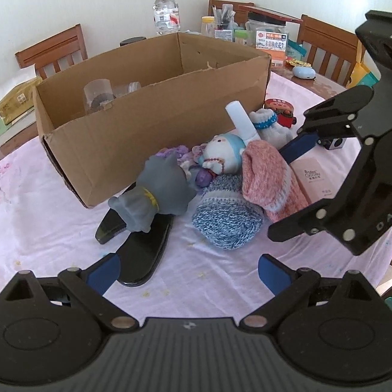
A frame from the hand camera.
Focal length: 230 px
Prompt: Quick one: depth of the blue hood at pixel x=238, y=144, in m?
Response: 0.224 metres.

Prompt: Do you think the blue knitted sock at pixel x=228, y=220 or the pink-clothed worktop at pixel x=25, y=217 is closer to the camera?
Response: The blue knitted sock.

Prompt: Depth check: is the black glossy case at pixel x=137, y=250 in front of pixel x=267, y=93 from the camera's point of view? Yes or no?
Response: Yes.

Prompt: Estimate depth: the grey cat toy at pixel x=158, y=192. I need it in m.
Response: 0.185 metres.

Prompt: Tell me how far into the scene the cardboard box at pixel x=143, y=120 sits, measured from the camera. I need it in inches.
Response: 7.9 inches.

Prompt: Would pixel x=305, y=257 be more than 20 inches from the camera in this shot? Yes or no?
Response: No.

